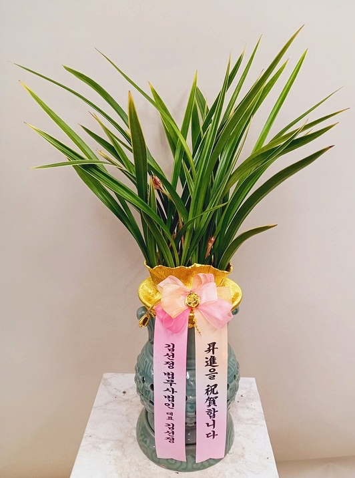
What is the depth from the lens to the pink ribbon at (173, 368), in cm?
49.3
